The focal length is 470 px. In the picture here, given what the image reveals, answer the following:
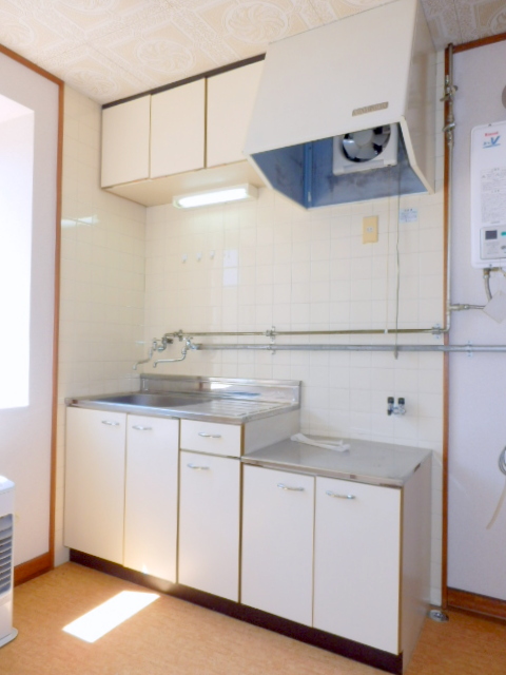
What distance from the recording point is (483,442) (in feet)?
6.70

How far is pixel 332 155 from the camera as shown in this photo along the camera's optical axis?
229 cm

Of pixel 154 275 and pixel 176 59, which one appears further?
pixel 154 275

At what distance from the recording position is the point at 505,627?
6.42 feet

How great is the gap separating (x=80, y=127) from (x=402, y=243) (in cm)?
186

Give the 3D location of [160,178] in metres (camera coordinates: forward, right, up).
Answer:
(2.51, -0.50, 0.85)

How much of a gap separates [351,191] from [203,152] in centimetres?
77

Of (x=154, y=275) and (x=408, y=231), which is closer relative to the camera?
(x=408, y=231)

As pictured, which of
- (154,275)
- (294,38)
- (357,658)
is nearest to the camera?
(357,658)

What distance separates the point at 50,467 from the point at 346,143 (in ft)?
7.15

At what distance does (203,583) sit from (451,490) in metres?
1.17

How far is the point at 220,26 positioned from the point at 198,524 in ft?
7.10

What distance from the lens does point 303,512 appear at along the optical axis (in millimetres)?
1777

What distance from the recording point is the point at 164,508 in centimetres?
216

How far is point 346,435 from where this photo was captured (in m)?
2.31

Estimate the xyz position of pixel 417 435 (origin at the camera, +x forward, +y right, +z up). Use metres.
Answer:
(2.14, 0.76, -0.45)

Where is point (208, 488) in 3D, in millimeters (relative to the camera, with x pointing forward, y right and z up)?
(2023, -194, -656)

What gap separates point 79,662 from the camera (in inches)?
67.5

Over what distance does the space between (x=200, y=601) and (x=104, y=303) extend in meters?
1.67

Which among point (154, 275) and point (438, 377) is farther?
point (154, 275)

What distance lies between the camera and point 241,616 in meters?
1.97

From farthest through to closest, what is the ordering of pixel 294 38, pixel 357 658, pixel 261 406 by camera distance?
1. pixel 261 406
2. pixel 294 38
3. pixel 357 658

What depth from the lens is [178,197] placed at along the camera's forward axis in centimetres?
269
